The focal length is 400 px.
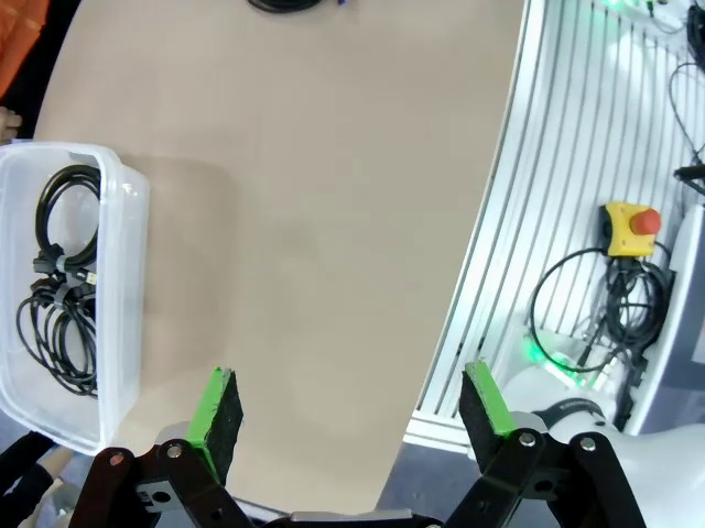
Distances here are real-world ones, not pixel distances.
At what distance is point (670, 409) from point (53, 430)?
3.116 feet

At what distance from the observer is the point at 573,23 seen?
19.82 inches

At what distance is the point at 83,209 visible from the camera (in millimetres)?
416

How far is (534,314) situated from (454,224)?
0.27m

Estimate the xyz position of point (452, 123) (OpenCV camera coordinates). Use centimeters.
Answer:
(10.8, -15.8, 39.9)

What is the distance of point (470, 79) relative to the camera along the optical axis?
392 millimetres

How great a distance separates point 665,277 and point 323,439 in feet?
2.06

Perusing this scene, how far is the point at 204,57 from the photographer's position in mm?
396

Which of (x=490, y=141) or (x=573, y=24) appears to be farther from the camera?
(x=573, y=24)

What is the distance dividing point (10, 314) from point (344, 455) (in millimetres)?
466

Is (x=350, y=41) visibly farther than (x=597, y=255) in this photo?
No

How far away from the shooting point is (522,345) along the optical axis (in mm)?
581

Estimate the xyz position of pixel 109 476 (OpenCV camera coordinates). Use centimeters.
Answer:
(-6.1, 5.2, 7.8)

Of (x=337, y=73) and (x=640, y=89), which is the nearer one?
(x=337, y=73)

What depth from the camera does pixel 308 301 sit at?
0.43m

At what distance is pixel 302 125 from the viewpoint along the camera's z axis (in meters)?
0.41

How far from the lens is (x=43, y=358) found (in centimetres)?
39.7
